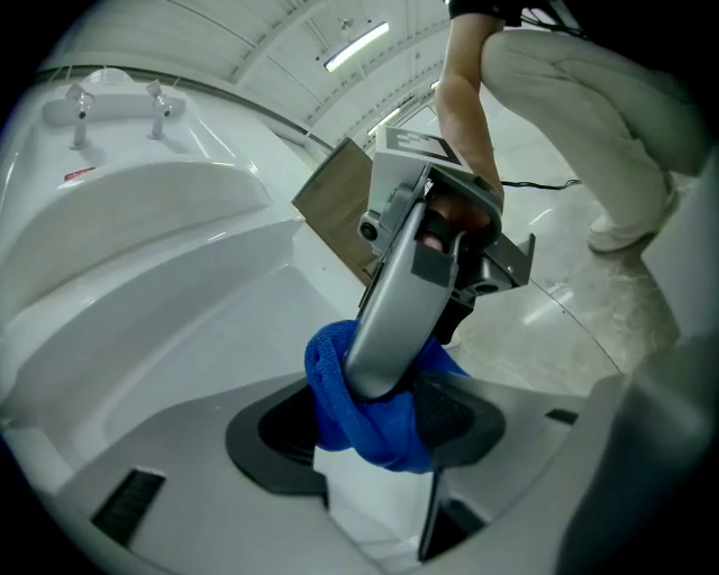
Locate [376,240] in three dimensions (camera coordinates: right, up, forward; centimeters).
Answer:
(1.4, 4.1, 14.9)

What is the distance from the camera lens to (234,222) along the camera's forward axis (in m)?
0.11

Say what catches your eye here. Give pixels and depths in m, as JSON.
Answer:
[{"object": "cloth", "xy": [337, 393], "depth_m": 0.053}]

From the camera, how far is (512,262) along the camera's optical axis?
0.11 metres

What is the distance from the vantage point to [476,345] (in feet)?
1.08

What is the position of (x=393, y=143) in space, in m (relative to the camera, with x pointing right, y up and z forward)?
(0.025, 0.109, 0.104)

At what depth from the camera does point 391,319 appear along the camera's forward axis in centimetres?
8.4

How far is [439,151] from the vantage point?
0.350 feet

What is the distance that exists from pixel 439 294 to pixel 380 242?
0.08 meters

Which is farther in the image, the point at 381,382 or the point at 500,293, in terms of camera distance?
the point at 500,293

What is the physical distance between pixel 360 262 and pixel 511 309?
2.499 ft

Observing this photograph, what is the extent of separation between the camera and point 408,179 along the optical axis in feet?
0.37

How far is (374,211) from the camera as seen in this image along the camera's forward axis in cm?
14.4

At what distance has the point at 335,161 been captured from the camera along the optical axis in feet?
2.38

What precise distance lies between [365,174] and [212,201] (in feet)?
2.64

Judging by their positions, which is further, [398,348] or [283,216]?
[283,216]

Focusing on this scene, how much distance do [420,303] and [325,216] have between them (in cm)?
91.7

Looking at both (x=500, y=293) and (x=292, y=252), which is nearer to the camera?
(x=292, y=252)
